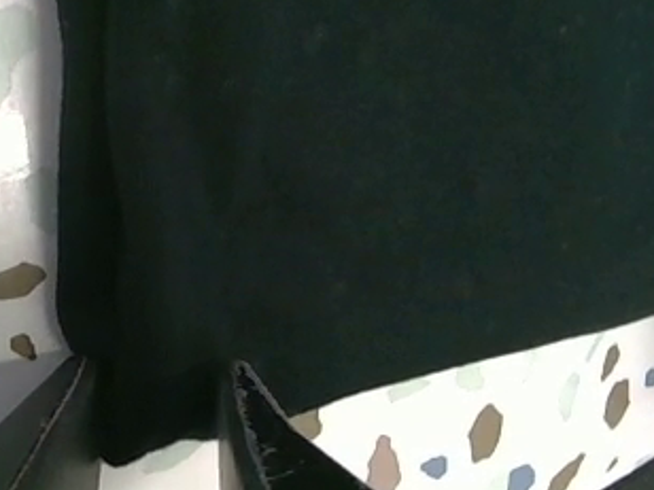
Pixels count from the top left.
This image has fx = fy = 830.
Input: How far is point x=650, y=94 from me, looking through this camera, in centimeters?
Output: about 24.4 cm
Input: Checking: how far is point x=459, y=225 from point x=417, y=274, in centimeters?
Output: about 1.7 cm
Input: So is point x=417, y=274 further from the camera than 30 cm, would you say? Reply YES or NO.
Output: NO
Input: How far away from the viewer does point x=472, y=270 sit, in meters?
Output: about 0.211 m
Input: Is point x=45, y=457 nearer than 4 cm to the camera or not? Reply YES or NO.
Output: NO
